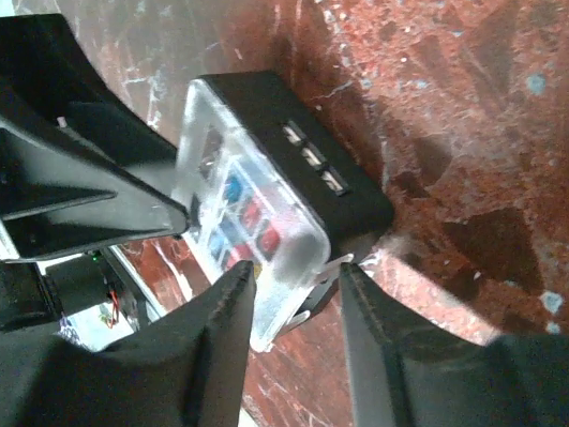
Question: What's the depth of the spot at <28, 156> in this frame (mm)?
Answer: 183

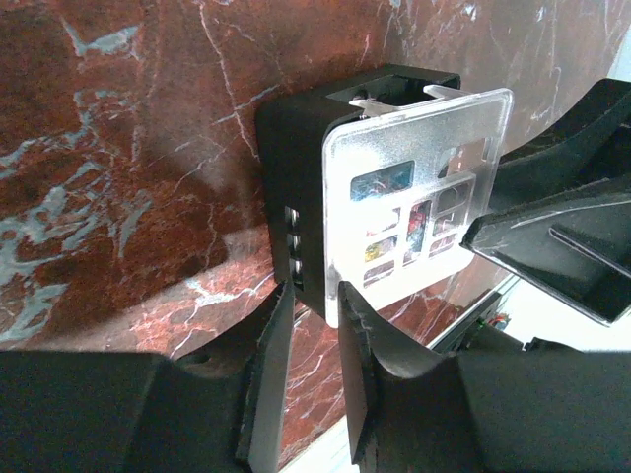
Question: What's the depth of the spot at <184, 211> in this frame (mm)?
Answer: 128

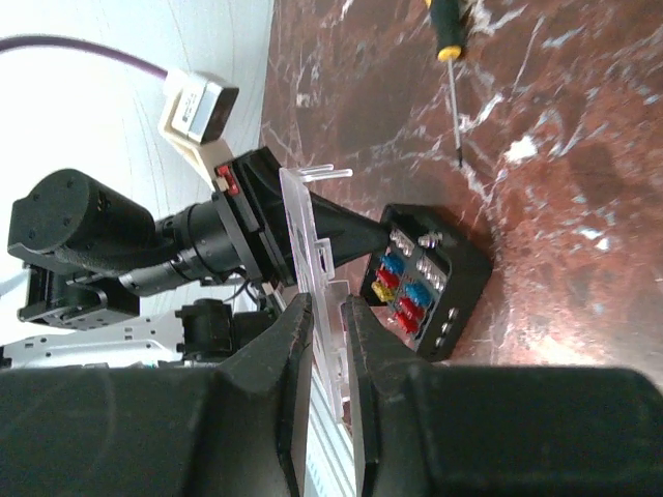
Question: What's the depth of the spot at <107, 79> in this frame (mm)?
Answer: 649

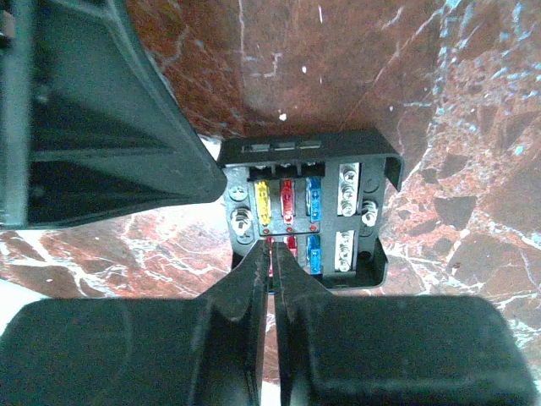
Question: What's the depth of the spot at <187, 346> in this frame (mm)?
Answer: 31

